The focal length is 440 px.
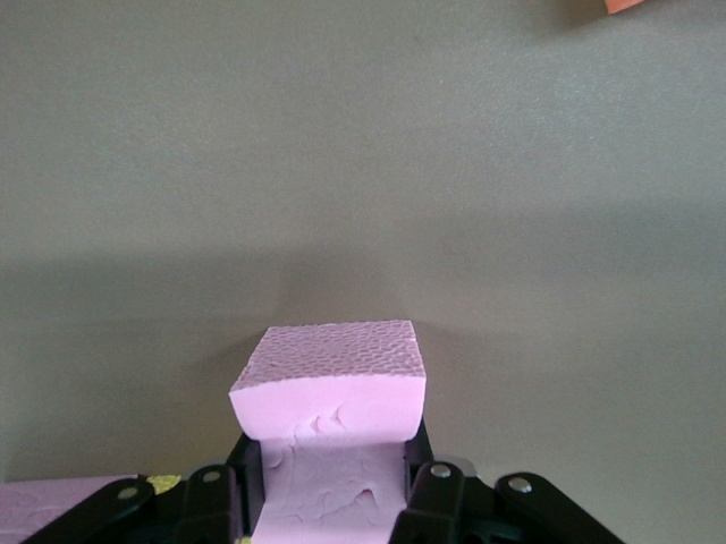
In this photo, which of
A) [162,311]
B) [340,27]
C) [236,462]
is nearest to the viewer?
[236,462]

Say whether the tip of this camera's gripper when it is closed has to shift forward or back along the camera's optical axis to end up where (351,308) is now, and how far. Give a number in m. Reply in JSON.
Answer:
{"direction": "forward", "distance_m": 0.023}

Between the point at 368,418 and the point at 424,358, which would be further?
the point at 424,358

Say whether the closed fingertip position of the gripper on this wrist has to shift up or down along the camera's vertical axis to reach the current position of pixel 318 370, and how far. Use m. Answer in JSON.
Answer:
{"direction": "up", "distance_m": 0.030}

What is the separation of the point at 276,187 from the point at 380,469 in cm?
11.2

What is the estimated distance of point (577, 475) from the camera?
0.203 meters

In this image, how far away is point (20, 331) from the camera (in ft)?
0.619

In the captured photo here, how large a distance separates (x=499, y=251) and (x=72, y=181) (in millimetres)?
178

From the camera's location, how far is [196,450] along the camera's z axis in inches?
7.85

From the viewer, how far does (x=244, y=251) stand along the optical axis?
0.183 metres

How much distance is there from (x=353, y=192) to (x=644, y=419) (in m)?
0.167

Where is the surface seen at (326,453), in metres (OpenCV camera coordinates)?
(-0.012, 0.055, 0.134)

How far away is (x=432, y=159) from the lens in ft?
0.577

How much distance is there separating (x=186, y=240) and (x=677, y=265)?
20.7 cm

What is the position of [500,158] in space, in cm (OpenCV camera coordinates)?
(5.4, -4.7, 17.6)

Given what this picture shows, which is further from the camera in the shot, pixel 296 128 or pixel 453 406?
pixel 453 406

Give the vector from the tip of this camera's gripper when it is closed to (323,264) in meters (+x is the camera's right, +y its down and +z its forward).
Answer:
(-0.007, -0.064, 0.020)

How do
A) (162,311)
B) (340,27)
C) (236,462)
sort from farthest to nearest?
(162,311) > (340,27) > (236,462)

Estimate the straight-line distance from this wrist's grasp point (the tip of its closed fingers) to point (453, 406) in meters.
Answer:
0.059

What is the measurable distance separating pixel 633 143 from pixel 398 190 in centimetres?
9.6

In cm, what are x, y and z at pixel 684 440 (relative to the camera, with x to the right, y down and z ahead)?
(14.7, 7.7, 20.0)

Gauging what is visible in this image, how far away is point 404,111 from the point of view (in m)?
0.173

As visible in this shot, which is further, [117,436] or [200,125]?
[117,436]

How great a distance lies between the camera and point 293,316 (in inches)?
7.39

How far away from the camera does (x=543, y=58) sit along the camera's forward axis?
0.555 feet

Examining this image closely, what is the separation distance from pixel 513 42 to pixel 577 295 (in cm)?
10.6

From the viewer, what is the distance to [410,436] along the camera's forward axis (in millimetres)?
135
